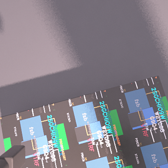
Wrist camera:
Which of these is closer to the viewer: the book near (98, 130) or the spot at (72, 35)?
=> The book near (98, 130)
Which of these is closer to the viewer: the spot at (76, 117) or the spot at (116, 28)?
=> The spot at (76, 117)
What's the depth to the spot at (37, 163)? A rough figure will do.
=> 23 cm
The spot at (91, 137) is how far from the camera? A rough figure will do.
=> 23 cm
